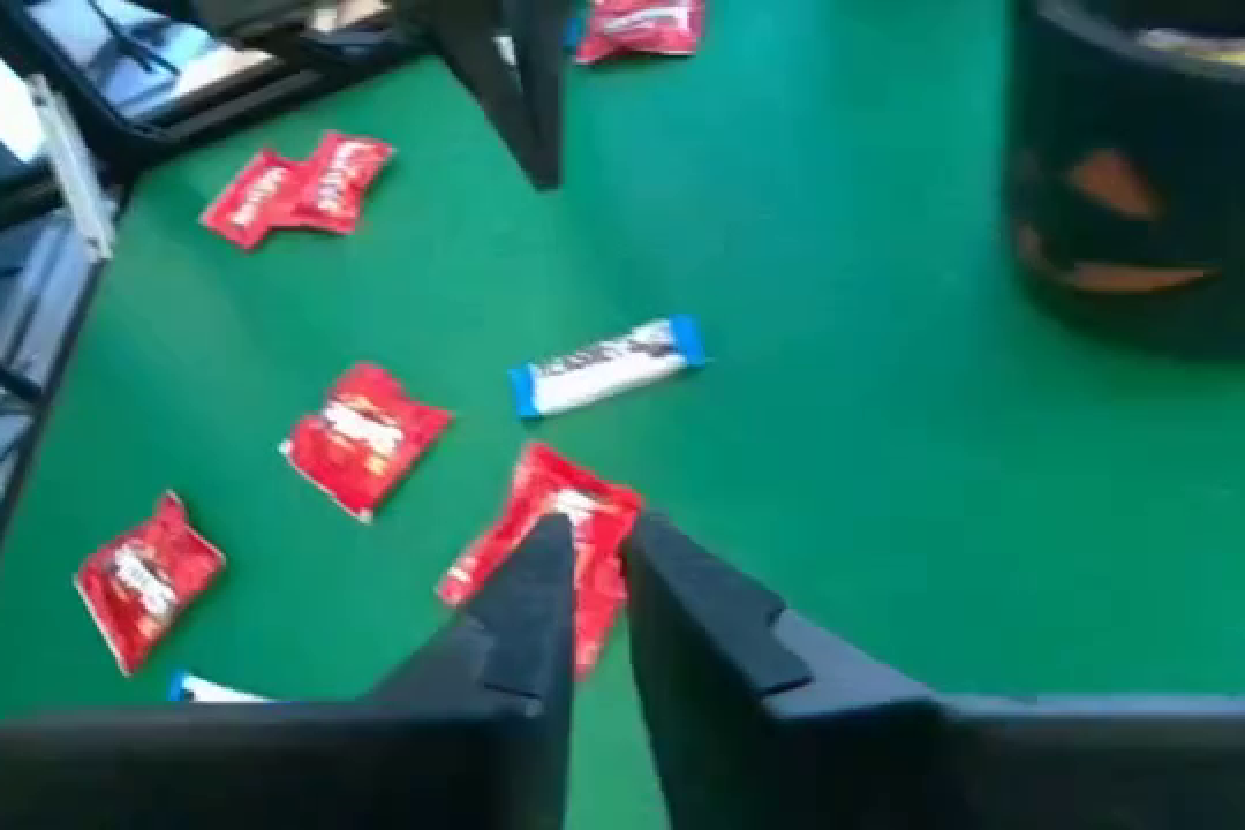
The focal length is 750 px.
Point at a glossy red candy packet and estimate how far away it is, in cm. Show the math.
Position in the image: (144, 575)
Edge pixels: (98, 624), (203, 538)
Apparent size = √((203 - 98)² + (624 - 538)²) = 136 px
Real size ≈ 7.2 cm
Depth = focal length × real size / apparent size = 750 × 7.2 / 136 = 39.7 cm
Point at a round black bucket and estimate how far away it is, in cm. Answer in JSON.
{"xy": [1133, 116], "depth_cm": 20.8}
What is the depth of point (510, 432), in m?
0.37
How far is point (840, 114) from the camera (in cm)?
41.3
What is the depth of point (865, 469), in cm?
30.2
